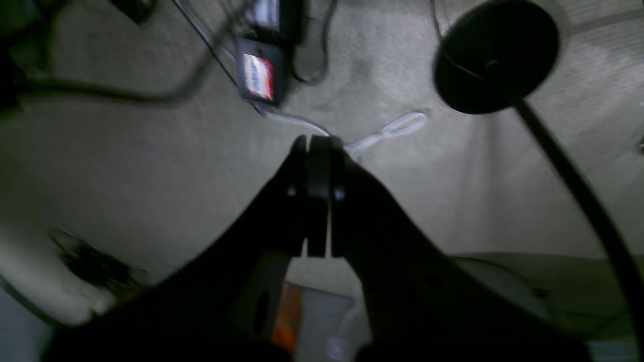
Work out which of the point at x=350, y=284 and the point at x=619, y=190 is closer to the camera. Answer: the point at x=619, y=190
What distance separates the point at x=218, y=190 from the camera? (Unit: centimeters) Answer: 92.7 cm
Is the point at x=497, y=63 at less than 40 cm from the camera? Answer: no
what is distance of the point at x=364, y=68 to the camera
(Unit: centimeters) Answer: 56.3 cm
distance from camera to the point at x=388, y=68? (Unit: centimeters) Answer: 55.6 cm
If you measured straight from the point at x=388, y=68 to the point at x=497, y=63 with a ruler, what would you get? (Unit: centimeters) Answer: 19.9 cm
Give the depth of the point at x=585, y=113 relative to the camera. (Unit: centimeters) Answer: 55.9 cm
